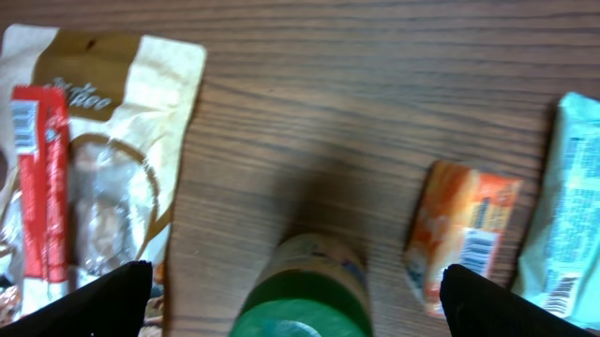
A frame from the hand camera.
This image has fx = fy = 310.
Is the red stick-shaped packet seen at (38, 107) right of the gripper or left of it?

Left

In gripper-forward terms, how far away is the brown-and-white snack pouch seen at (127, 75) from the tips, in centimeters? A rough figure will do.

13cm

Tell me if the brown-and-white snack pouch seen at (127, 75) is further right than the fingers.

No

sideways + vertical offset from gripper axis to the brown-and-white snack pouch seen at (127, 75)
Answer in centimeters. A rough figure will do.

11cm to the left, then 4cm up

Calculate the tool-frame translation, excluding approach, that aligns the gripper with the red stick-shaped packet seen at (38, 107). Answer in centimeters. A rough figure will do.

16cm to the left, then 3cm up

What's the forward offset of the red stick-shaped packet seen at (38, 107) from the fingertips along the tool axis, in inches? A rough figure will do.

4in

